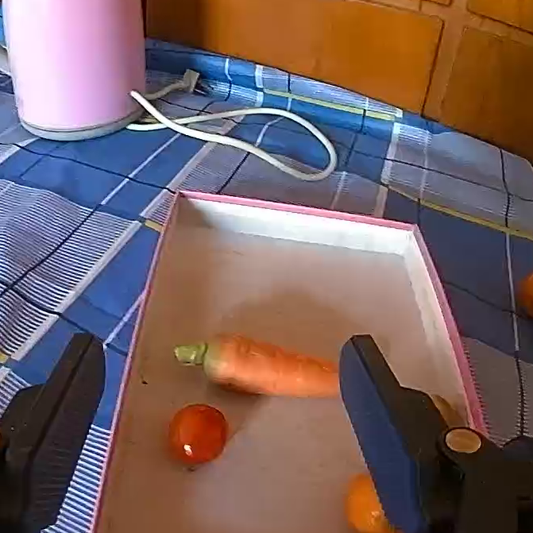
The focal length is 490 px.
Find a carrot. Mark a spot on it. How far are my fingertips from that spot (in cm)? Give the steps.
Where the fingertips would meet: pixel (219, 339), depth ≈ 13.1 cm
Carrot: pixel (234, 361), depth ≈ 24.3 cm
Ahead = object depth - fingertip depth = 24.3 - 13.1 = 11.2 cm
Right of the fingertips ≈ 0.8 cm
Down from the fingertips ≈ 4.2 cm
Straight-line distance = sqrt(ahead^2 + right^2 + down^2) = sqrt(11.2^2 + 0.8^2 + 4.2^2) = 12.0 cm
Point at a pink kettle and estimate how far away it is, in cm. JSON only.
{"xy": [71, 59], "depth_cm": 43.4}
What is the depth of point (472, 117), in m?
0.530
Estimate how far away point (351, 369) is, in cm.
10.9
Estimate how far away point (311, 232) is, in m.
0.366
